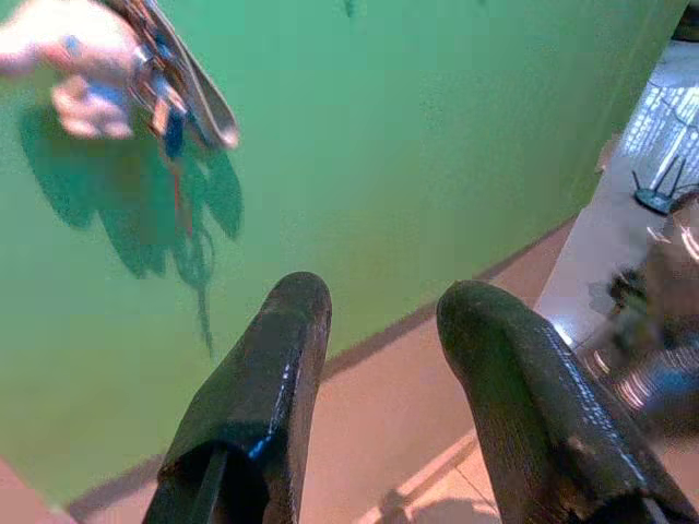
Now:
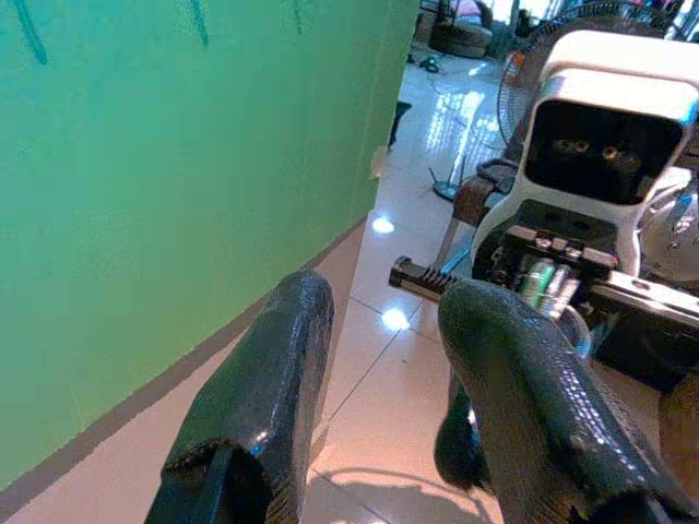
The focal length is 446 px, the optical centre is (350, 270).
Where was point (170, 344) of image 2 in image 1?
[381, 312]
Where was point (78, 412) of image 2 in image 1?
hidden
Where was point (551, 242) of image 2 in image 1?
out of view
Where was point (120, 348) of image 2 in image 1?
[344, 307]
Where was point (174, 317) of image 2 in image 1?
[390, 286]
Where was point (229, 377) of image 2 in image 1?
on the gripper
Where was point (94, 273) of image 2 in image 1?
[342, 230]
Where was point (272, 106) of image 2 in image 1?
[523, 78]
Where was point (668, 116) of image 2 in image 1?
out of view
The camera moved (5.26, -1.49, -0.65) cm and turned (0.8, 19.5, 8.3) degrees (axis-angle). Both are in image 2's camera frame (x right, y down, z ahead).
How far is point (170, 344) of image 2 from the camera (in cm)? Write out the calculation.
Match in image 1: (381, 312)
Lens distortion: small
Without the rotation = (381, 312) rotated by (-0.8, -19.5, -8.3) degrees = (233, 326)
Parallax in x = 233 - 170 = 63 px
Pixels from centre = 233 - 350 = -117 px
Depth = (focal length · move right - pixels from centre · move ahead) / parallax = (446 · 5.26 - (-117) · (-0.65)) / 63 = (2345.96 - 76.05) / 63 = 2269.91 / 63 = 36.0 cm
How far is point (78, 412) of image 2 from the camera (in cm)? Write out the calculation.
Match in image 1: hidden, so can't triangulate
Estimated depth ≈ 30.0 cm
